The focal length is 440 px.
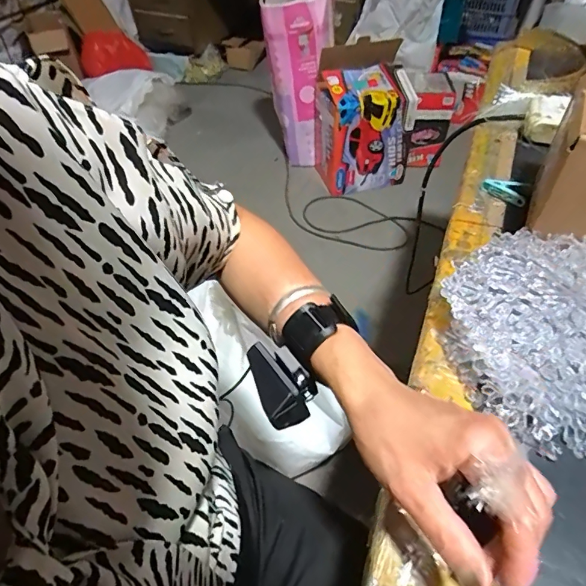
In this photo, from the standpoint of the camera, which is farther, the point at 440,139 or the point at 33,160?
the point at 440,139

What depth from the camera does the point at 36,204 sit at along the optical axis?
0.198m

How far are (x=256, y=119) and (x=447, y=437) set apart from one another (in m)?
2.273

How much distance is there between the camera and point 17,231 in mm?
192

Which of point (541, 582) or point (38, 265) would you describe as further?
point (541, 582)

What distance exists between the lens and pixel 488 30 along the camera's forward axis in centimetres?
215.7

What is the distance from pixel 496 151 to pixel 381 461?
50.3 cm

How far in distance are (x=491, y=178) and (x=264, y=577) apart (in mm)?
490

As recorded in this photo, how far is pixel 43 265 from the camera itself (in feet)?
0.656

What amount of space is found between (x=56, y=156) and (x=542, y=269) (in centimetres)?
34.9

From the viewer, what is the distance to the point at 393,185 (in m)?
1.835

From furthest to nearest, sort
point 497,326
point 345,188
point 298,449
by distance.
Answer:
point 345,188, point 298,449, point 497,326

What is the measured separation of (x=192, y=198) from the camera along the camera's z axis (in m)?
0.317

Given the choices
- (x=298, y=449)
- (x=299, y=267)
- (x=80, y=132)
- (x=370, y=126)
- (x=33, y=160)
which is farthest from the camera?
(x=370, y=126)

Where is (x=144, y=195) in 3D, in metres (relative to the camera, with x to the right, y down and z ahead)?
(-0.088, -0.057, 0.258)

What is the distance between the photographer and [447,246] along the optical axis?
0.469 meters

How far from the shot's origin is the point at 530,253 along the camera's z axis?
36.7cm

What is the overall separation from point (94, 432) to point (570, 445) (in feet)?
1.017

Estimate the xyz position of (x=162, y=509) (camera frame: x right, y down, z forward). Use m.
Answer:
(-0.065, 0.108, 0.218)

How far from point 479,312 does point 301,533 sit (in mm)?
252

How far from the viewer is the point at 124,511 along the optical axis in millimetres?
204

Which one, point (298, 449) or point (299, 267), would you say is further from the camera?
point (298, 449)

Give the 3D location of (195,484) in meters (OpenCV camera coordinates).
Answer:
(-0.053, 0.104, 0.237)
